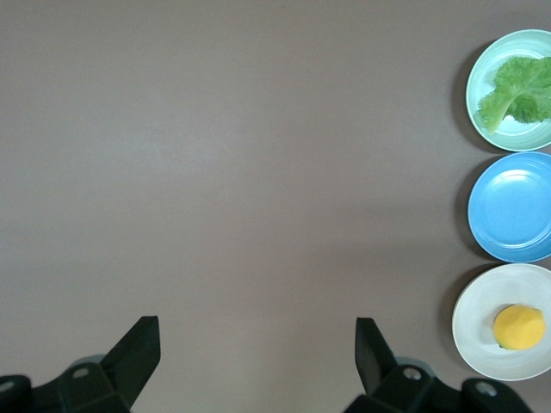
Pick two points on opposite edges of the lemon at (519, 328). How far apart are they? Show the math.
Actual span ≈ 7.7 cm
Edges: (519, 305), (519, 349)
Span in the image = 349 − 305 = 44 px
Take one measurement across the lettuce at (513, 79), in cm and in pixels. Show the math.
Actual span ≈ 10.1 cm
Edges: (513, 57), (513, 117)
Span in the image = 117 − 57 = 60 px
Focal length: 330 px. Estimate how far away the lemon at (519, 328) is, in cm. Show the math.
Depth = focal length × actual span / span in the image = 330 × 7.7 / 44 = 57.8 cm
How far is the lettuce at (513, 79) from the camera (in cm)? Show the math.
Depth = focal length × actual span / span in the image = 330 × 10.1 / 60 = 55.5 cm
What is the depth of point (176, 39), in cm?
58.0
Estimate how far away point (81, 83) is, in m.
0.590
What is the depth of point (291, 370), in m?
0.646
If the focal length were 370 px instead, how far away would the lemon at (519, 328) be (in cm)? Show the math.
Depth = focal length × actual span / span in the image = 370 × 7.7 / 44 = 64.8 cm
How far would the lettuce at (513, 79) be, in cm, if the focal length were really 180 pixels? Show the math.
Depth = focal length × actual span / span in the image = 180 × 10.1 / 60 = 30.3 cm
